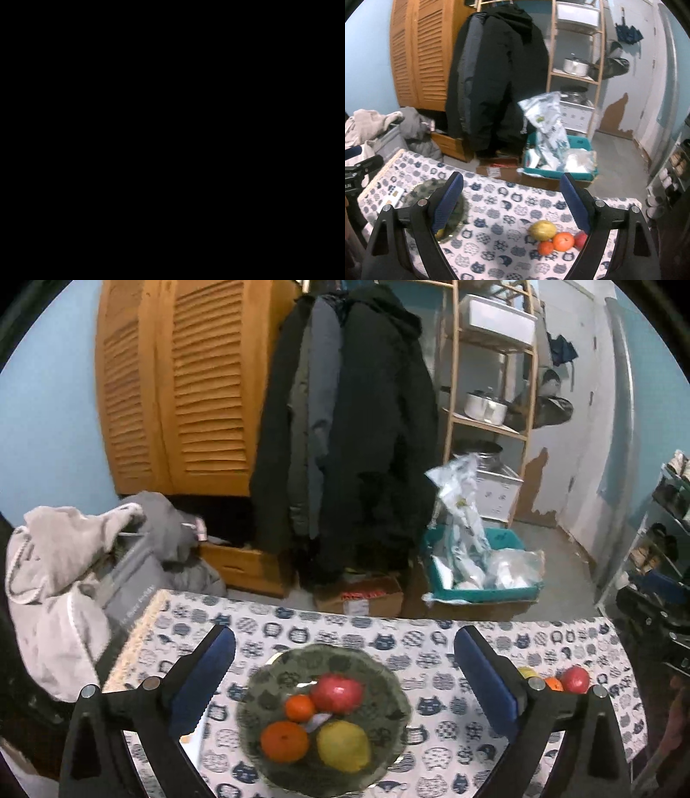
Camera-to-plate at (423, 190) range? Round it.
It's about 42 centimeters away.
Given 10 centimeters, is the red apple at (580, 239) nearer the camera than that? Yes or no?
no
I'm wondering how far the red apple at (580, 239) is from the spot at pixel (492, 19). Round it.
~88 centimeters
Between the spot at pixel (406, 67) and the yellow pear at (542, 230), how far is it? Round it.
They're about 122 centimeters apart.
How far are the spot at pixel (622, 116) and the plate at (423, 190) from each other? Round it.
Looks like 196 centimeters.
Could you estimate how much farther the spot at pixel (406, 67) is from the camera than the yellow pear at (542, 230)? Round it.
Looks like 37 centimeters.
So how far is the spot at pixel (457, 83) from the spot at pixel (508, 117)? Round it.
Around 31 centimeters.
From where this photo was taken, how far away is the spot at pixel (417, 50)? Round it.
Roughly 58 centimeters.
